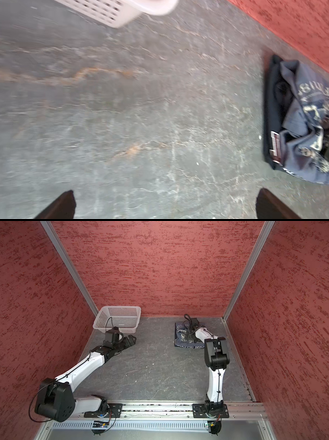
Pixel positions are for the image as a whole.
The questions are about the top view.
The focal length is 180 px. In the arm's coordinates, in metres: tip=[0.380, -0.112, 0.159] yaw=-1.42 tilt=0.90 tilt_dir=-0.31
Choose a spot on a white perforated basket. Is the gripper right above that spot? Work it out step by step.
White perforated basket: at (161, 3)
Spot straight below the gripper: (102, 177)
Offset right in the picture ~ 0.020 m
Offset up in the picture ~ 0.158 m
Picture right, in the arm's axes = (cos(yaw), sin(yaw)) = (cos(-1.42), sin(-1.42)) = (0.150, -0.989)
Picture up, in the arm's axes = (-sin(yaw), cos(yaw)) = (0.989, 0.150)
Move = offset right * picture right + offset up * picture up = 0.020 * (0.150, -0.989) + 0.158 * (0.989, 0.150) = (0.159, 0.004) m
New position = tip + move = (0.380, -0.112) + (0.159, 0.004) = (0.539, -0.108) m
Distance to move = sqrt(0.159**2 + 0.004**2) = 0.159 m
Lined up (within 0.02 m)? 0.159 >= 0.02, so no
